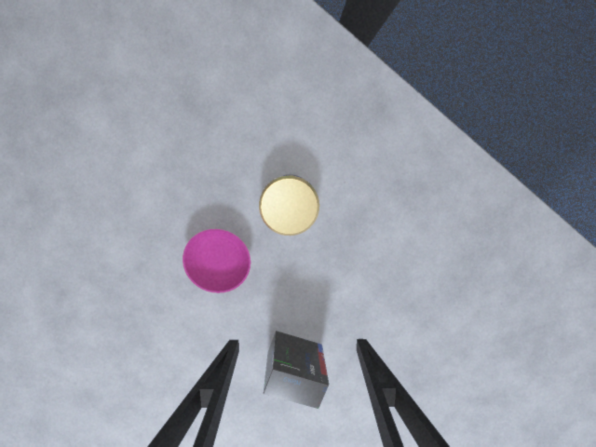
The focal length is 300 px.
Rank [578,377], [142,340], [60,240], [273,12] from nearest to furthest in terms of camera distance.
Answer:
[273,12], [60,240], [142,340], [578,377]

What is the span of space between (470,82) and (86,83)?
119.7cm

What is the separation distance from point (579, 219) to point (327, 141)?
137.0 cm

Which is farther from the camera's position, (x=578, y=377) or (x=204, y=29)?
(x=578, y=377)

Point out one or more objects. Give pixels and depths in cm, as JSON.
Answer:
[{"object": "box", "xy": [296, 371], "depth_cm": 41.2}, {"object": "bowl", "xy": [216, 261], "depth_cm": 45.6}, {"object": "can", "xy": [289, 205], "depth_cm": 40.9}]

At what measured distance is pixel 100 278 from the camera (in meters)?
0.462

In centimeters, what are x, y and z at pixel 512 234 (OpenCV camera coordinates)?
(33.6, 1.7, 46.4)

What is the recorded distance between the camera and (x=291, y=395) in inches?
16.12

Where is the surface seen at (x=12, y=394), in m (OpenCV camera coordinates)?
(-0.482, 0.289, 0.502)

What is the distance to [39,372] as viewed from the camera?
0.494m

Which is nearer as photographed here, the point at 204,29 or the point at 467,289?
the point at 204,29

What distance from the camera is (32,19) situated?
38.3cm

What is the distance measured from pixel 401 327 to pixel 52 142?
1.956 feet

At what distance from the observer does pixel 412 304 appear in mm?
486

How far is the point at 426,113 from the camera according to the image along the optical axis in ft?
1.383

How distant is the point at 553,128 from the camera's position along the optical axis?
1136 mm

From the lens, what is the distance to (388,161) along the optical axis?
17.11 inches

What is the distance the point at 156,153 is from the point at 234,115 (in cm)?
12.3
